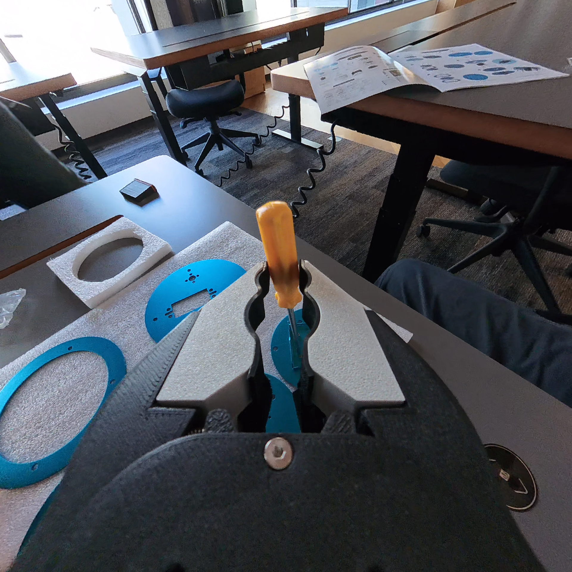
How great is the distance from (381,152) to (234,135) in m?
1.17

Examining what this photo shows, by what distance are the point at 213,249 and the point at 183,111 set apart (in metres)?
1.73

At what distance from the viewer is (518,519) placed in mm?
147

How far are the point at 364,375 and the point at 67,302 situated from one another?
1.163 ft

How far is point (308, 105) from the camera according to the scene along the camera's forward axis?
8.398 ft

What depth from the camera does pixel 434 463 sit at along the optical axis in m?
0.05

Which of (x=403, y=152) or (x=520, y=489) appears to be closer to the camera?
(x=520, y=489)

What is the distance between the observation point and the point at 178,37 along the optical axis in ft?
3.85

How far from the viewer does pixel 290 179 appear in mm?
1718

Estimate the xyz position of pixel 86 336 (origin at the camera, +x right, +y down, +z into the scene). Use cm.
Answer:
(-20.9, 5.3, 25.1)

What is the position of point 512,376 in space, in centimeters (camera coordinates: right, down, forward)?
(18.5, 7.3, 19.5)

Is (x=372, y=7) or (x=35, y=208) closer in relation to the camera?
(x=35, y=208)

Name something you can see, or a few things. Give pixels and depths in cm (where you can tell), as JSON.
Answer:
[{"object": "white foam sheet", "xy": [217, 244], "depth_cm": 32.1}, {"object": "open booklet", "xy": [418, 71]}, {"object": "bracket", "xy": [286, 342], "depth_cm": 22.5}, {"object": "blue ring", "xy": [62, 402]}, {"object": "rectangular cut-out", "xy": [188, 305]}, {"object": "screwdriver", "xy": [278, 247], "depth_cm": 12.3}]

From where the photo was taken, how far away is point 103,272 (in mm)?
312

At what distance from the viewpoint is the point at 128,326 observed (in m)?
0.25

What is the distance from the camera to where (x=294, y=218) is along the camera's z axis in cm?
145.6

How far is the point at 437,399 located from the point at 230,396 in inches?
2.21

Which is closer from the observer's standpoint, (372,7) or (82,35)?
(82,35)
